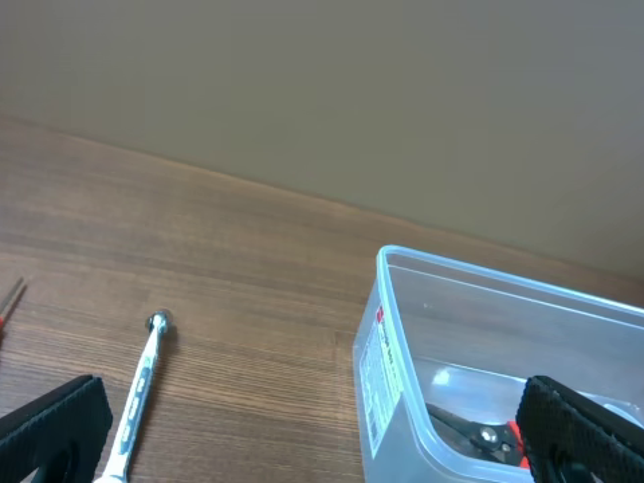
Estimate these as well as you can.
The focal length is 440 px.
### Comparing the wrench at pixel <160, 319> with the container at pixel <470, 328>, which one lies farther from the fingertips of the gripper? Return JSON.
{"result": "container"}

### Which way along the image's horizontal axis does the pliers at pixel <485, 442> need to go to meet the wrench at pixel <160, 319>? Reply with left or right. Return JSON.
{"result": "left"}

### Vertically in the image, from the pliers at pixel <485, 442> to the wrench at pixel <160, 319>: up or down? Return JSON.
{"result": "up"}

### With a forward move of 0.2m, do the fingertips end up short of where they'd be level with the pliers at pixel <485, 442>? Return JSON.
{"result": false}

